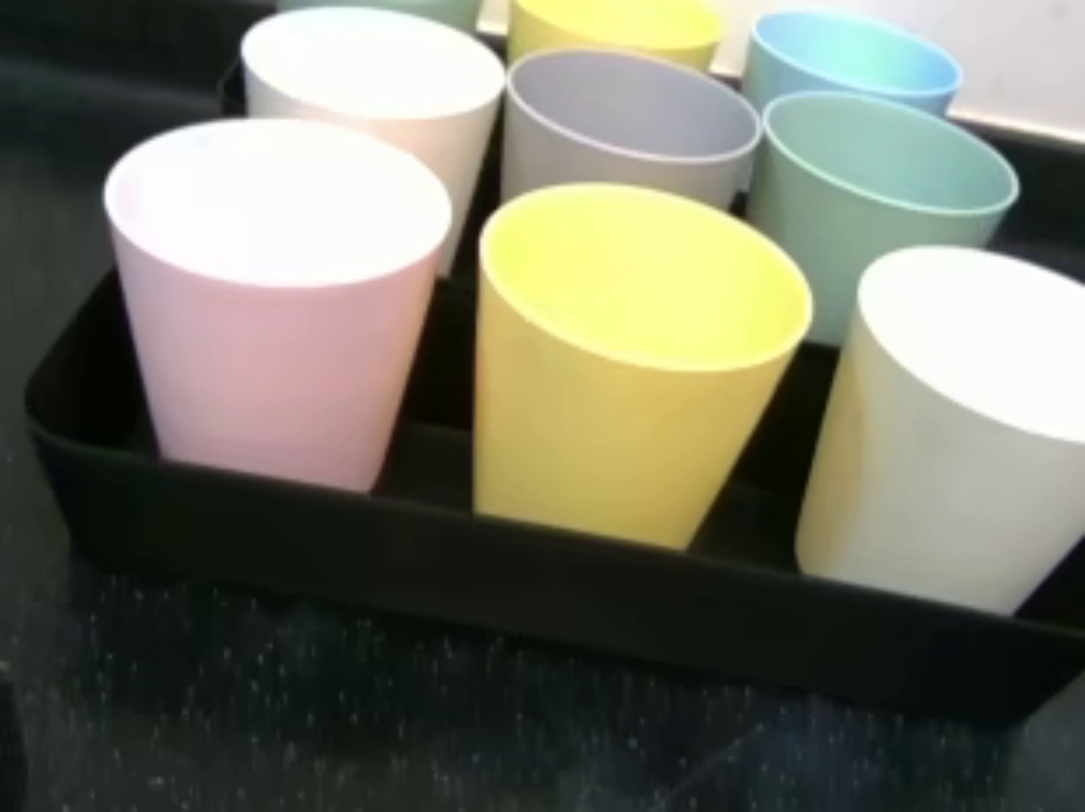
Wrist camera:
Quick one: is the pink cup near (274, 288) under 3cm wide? no
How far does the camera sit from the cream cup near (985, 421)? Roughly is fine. about 23cm
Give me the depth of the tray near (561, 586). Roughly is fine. about 26cm
